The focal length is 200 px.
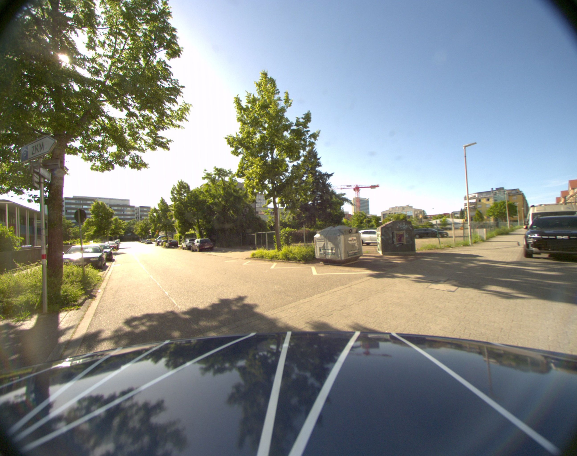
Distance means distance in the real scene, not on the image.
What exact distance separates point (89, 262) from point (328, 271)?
12.9 meters

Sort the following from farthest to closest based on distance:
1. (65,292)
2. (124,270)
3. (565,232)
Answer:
1. (124,270)
2. (565,232)
3. (65,292)

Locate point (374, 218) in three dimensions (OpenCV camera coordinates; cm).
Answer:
(2588, -346, 6138)

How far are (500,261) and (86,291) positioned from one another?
14.9 metres

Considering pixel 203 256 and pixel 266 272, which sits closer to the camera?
pixel 266 272

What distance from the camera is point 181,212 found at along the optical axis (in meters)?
29.1

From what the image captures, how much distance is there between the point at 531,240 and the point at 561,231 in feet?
4.10

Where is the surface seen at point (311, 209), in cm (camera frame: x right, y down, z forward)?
(478, -444, 4391)

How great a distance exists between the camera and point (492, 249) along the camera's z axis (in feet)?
38.9

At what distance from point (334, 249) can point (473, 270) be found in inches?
183

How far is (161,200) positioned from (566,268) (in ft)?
167

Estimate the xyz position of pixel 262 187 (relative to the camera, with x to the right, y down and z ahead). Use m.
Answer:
(-1.48, -2.36, 11.12)

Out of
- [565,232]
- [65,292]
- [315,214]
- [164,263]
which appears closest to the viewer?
[65,292]

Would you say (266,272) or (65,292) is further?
(266,272)

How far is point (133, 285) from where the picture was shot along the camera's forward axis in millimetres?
7564

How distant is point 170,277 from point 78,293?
3179mm

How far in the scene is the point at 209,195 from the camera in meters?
28.4

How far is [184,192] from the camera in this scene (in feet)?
101

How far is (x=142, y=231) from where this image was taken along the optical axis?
260 feet

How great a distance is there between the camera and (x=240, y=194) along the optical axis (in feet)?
101

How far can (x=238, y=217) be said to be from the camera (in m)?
30.8

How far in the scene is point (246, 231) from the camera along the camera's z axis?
31.5 metres

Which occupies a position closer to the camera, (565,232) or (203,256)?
(565,232)
